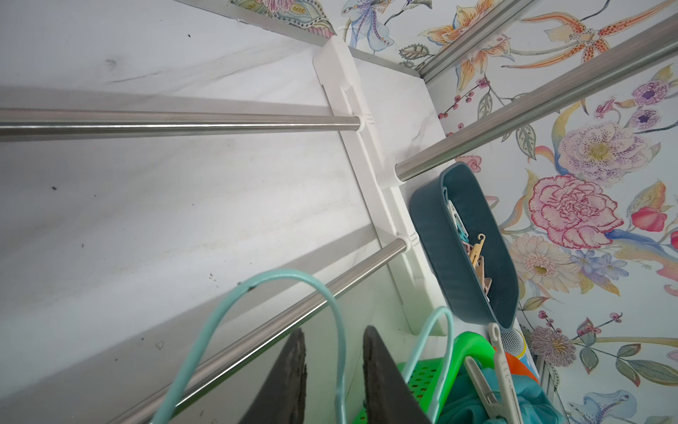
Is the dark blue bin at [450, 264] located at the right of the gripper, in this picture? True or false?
True

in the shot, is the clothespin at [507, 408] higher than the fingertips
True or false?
False

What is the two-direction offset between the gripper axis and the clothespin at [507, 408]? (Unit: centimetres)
Right by 12.1 cm and down by 10.6 cm

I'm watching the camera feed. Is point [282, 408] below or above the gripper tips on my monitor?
Below

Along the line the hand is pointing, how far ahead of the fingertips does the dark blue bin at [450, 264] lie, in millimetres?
216 mm

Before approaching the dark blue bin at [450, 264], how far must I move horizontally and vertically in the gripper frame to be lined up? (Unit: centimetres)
Right by 17.1 cm and down by 14.2 cm

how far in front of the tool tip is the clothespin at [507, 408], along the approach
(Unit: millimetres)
27 mm

